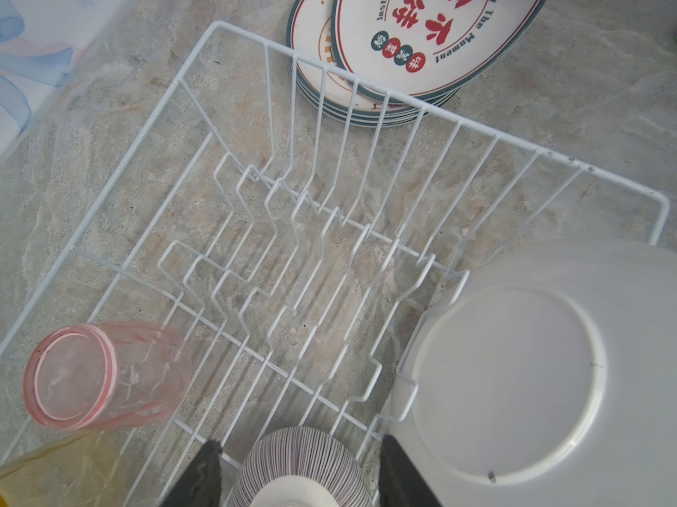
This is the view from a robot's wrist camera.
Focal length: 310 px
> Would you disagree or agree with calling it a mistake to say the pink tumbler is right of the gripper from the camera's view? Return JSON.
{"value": "agree"}
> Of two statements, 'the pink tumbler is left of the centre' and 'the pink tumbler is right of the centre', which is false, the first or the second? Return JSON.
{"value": "the second"}
